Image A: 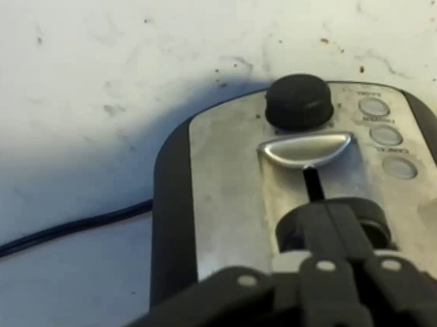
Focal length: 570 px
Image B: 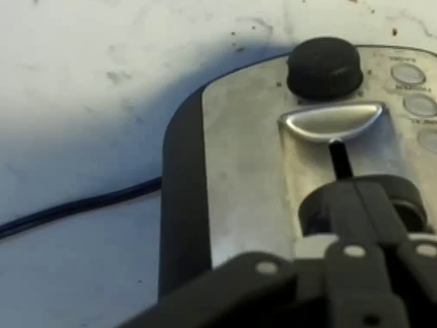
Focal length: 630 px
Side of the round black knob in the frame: right.
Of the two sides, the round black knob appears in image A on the right.
